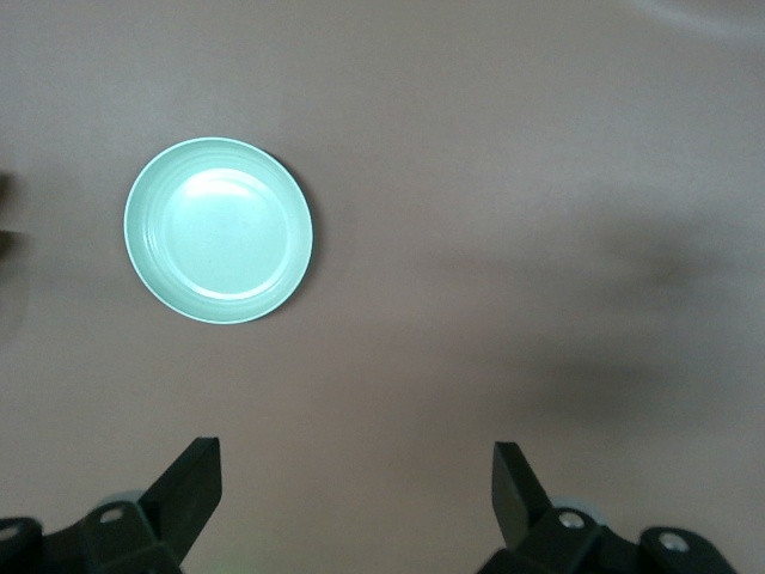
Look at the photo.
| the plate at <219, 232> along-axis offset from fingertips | 35.8 cm. |
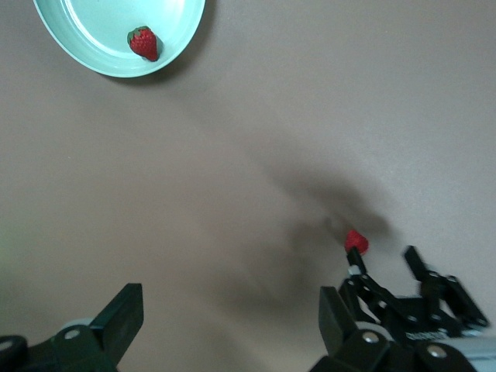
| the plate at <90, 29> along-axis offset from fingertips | 21.0 cm. |
